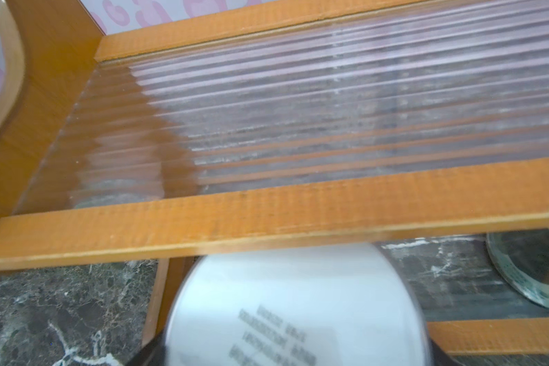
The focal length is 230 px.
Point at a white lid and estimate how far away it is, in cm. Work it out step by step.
Position in the image: (299, 326)
Edges: (168, 324), (424, 324)
Apparent span = 424 − 168 = 256 px
Real span ≈ 7.8 cm
Distance = focal length × real span / apparent span = 230 × 7.8 / 256 = 7.0 cm
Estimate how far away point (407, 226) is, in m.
0.070
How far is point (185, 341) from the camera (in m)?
0.070
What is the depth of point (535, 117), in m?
0.086
